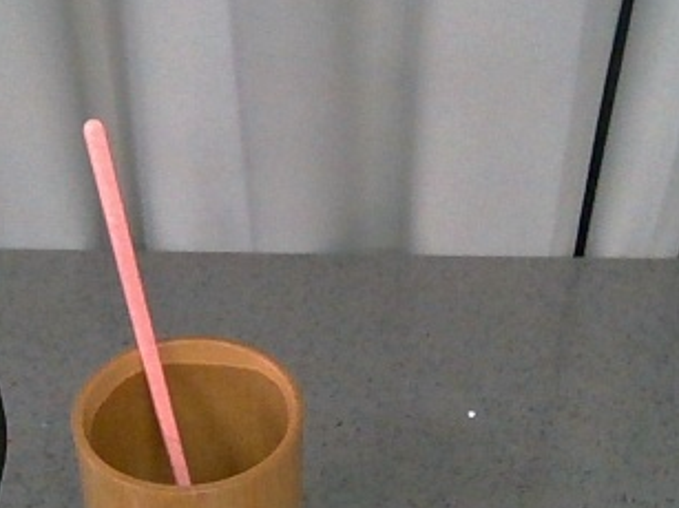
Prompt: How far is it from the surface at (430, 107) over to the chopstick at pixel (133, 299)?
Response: 31.4 cm

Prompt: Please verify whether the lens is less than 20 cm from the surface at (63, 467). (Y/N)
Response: N

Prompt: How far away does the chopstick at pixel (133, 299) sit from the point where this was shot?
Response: 32.7 cm

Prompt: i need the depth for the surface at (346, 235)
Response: 65.6 cm

